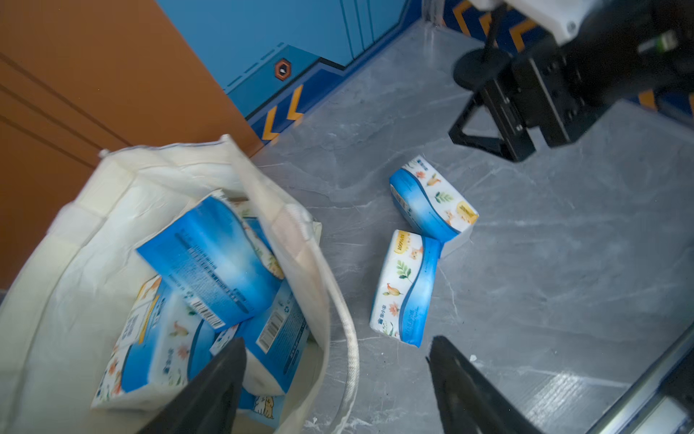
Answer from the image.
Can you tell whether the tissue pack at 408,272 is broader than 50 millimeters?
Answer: Yes
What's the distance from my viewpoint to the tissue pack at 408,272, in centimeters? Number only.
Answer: 33.0
